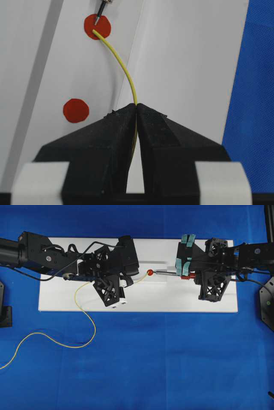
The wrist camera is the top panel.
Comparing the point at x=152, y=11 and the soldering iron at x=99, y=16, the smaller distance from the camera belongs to the soldering iron at x=99, y=16.
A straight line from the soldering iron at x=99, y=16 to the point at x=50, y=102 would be 0.06 meters long.
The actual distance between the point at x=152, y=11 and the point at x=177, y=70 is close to 0.05 meters.
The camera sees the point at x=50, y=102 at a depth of 0.18 meters.
